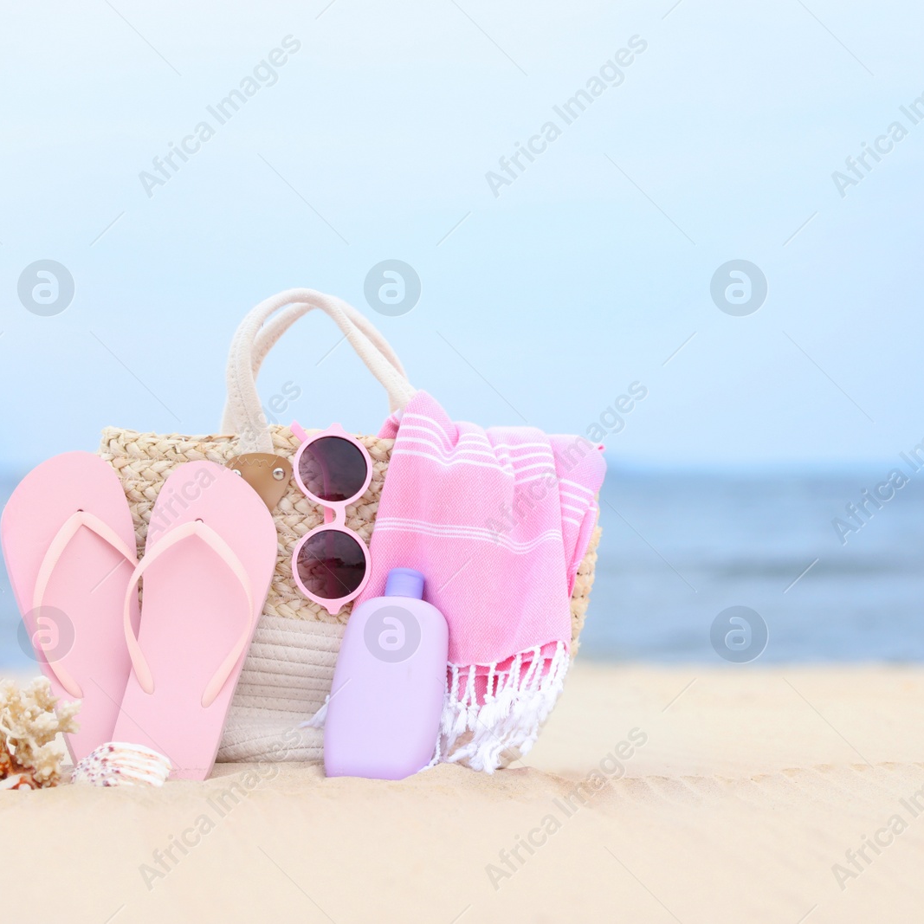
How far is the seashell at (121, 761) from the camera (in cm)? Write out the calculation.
Endpoints: (76, 766), (171, 767)
Real size ≈ 18.0 cm
Apparent size = sqrt((171 - 76)^2 + (767 - 766)^2) = 95 px
Focal length ≈ 980 px
Depth = focal length * real size / apparent size = 980 * 18.0 / 95 = 185.7 cm
